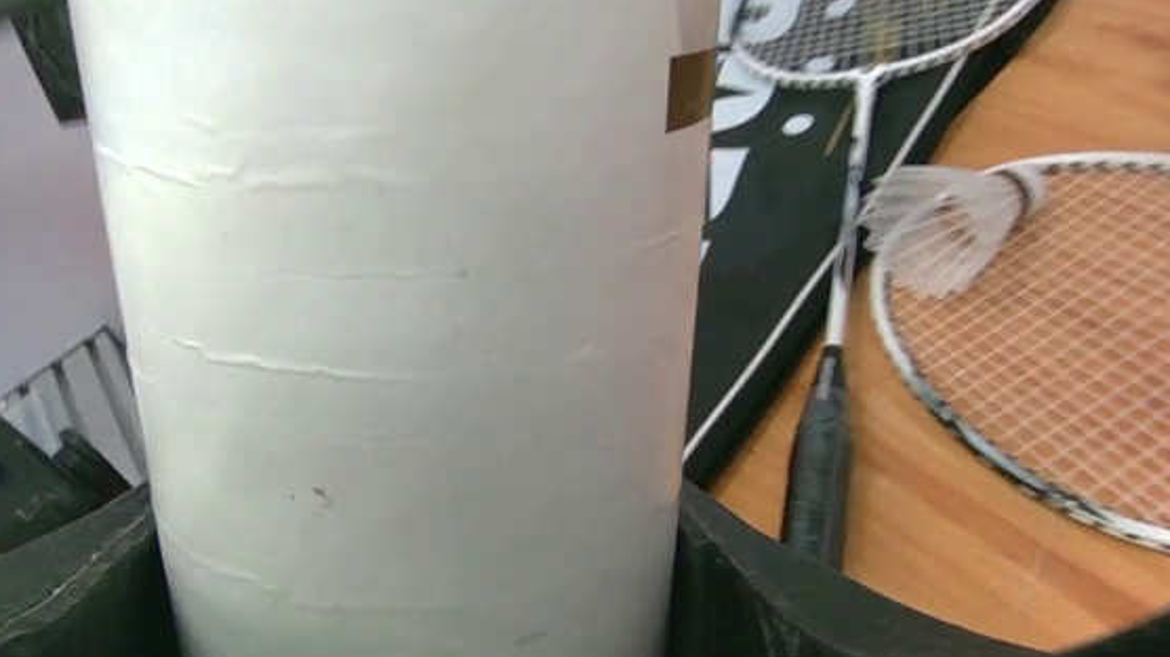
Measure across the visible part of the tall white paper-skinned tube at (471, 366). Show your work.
Actual span ≈ 5.4 cm
Edges: (131, 366), (689, 366)
Span in pixels = 689 − 131 = 558 px
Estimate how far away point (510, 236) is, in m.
0.071
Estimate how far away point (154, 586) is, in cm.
10.6
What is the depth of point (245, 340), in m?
0.075
